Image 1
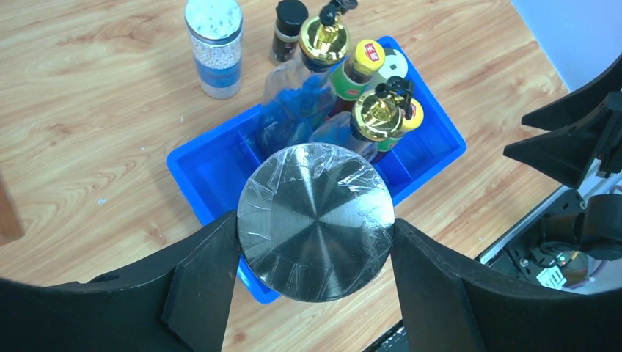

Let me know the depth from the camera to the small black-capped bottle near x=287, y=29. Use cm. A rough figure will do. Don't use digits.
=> Forty centimetres
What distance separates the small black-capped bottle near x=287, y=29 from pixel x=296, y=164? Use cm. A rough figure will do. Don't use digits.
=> Thirty-two centimetres
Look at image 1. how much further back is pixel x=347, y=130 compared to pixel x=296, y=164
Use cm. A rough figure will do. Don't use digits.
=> Ten centimetres
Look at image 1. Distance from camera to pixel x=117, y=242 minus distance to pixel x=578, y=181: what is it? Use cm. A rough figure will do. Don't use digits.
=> Eight centimetres
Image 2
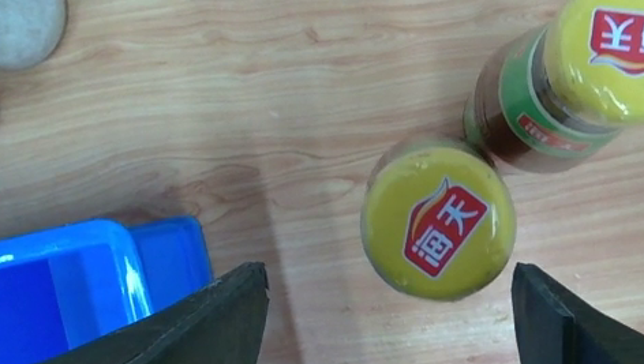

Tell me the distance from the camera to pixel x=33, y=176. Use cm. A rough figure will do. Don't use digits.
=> Thirty-five centimetres
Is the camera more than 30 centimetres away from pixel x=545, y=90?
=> No
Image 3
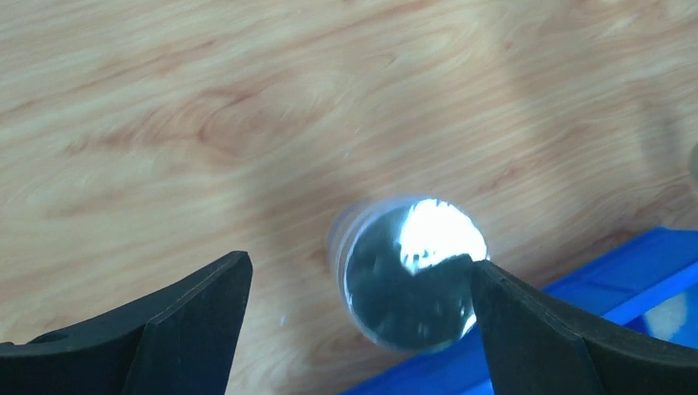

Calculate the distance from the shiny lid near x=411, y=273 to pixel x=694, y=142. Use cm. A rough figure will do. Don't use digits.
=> Thirty-two centimetres
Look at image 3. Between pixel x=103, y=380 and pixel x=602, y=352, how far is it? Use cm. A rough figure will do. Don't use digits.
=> Eight centimetres
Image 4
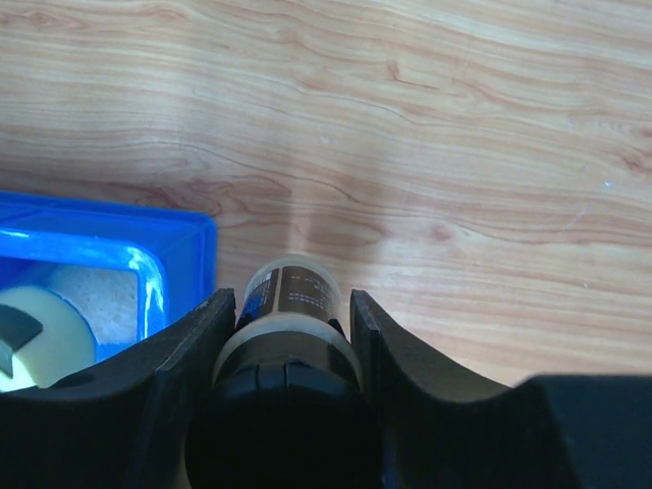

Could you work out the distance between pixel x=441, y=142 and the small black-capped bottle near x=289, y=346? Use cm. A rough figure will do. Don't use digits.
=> Sixteen centimetres
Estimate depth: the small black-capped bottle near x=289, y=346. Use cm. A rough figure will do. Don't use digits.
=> Ten centimetres
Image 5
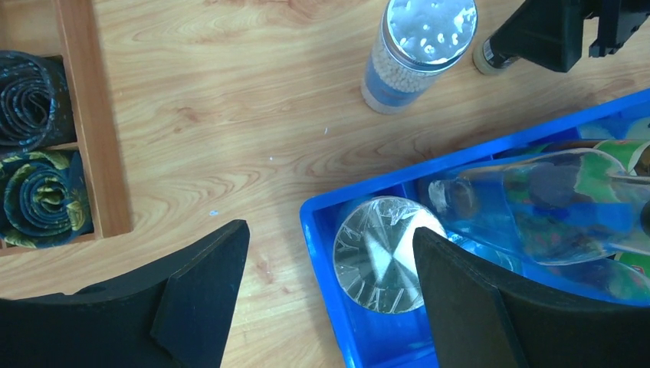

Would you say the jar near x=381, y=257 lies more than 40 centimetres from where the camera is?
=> No
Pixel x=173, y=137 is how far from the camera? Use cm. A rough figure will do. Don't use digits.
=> Thirty-five centimetres
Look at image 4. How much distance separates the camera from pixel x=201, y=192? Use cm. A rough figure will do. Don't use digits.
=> Twenty-three centimetres
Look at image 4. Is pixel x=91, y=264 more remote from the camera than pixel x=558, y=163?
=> No
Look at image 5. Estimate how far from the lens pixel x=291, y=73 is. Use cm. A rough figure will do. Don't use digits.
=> Thirty-five centimetres
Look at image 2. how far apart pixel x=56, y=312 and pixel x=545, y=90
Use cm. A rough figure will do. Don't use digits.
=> Twenty-nine centimetres
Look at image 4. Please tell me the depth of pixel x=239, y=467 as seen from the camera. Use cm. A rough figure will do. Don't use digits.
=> Eight centimetres
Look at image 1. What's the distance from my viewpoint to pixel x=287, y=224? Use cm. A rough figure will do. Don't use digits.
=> Thirteen centimetres
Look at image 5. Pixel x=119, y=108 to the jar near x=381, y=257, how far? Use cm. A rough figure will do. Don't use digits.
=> Thirty-two centimetres
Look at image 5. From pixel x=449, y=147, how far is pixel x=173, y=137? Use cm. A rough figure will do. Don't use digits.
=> Twenty-nine centimetres
